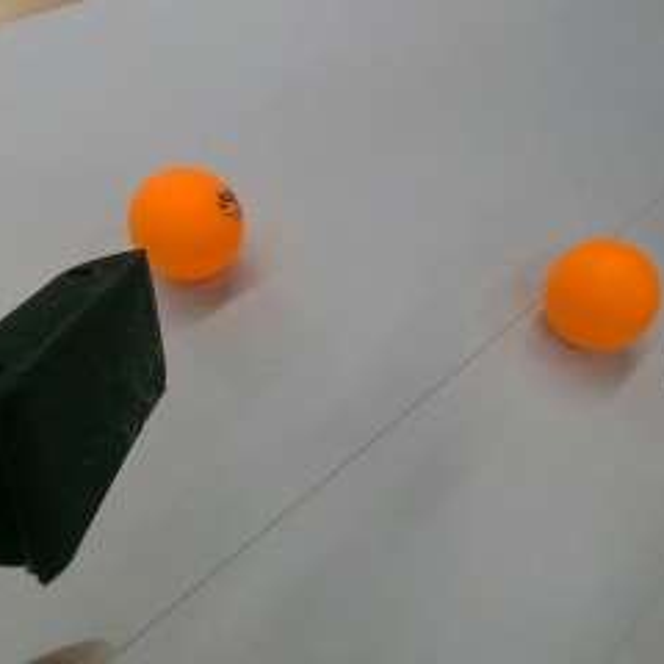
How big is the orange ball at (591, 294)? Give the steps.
Real size ≈ 3.8 cm
Opposite edges: (546, 294), (659, 294)
Size in pixels = 659 - 546 = 113 px
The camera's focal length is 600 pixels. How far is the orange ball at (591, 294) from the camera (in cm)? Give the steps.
Depth = focal length · real size / size in pixels = 600 · 3.8 / 113 = 20.2 cm
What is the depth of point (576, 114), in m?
0.319
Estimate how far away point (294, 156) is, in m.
0.274
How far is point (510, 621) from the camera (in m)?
0.169
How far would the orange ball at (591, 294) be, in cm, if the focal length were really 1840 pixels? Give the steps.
Depth = focal length · real size / size in pixels = 1840 · 3.8 / 113 = 61.9 cm
